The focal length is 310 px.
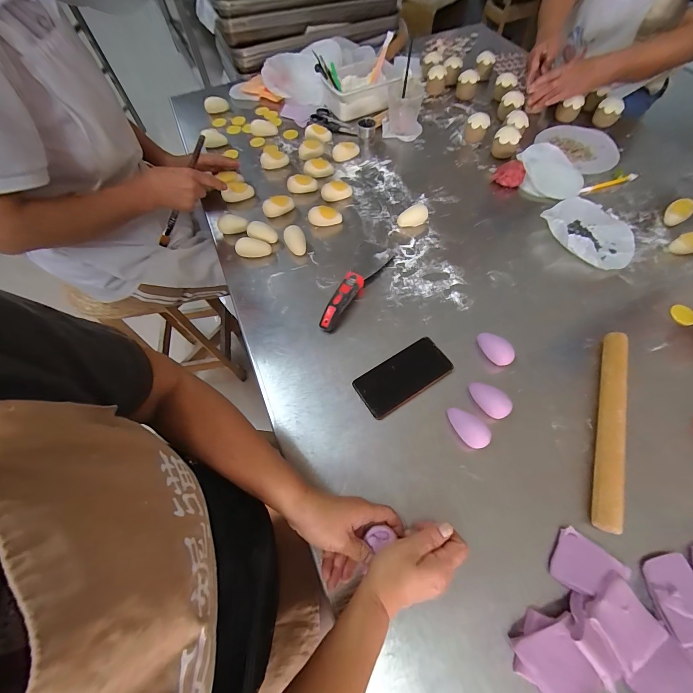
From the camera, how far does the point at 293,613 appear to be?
40.7 cm

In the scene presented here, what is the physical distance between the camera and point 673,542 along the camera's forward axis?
16.07 inches

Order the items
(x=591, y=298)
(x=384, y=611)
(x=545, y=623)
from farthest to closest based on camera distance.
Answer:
(x=591, y=298)
(x=545, y=623)
(x=384, y=611)

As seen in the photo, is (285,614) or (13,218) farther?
(13,218)

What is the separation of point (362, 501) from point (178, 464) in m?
0.225

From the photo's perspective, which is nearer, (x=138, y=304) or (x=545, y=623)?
(x=545, y=623)

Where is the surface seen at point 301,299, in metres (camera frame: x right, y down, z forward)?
(-0.086, -0.091, 0.601)

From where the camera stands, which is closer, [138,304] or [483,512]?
[483,512]

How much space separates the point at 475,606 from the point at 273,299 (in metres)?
0.553

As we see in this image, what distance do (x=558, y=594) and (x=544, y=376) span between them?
0.292 meters

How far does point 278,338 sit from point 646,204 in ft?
2.827

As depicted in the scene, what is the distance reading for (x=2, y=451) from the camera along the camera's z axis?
167 millimetres

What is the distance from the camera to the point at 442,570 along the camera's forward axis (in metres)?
0.336

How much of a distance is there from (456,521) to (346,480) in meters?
0.156

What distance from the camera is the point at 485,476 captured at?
1.460 ft

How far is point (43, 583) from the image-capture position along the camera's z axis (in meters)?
0.137

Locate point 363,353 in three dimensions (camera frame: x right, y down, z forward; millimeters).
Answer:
(30, 12, 538)

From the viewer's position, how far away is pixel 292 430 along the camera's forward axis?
48.5 cm

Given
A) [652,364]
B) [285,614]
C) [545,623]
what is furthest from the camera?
[652,364]

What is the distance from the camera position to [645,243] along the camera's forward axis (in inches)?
25.48

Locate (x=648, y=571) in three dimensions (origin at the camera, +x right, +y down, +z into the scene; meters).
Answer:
(0.373, 0.278, 0.385)

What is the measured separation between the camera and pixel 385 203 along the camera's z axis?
726mm

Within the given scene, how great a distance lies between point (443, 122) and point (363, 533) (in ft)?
3.356
